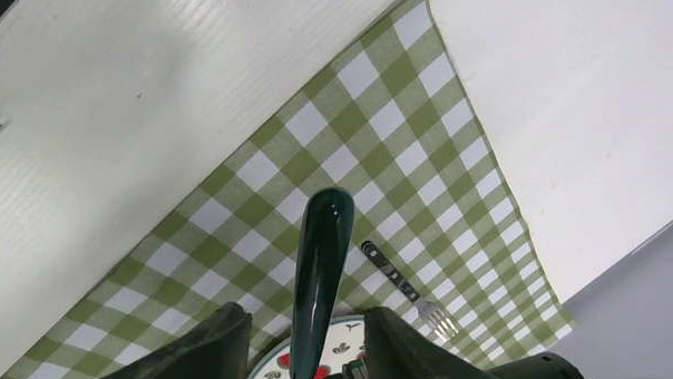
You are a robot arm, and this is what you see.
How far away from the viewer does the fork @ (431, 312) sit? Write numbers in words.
Fifty-three centimetres.
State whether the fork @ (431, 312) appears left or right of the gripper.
Right.
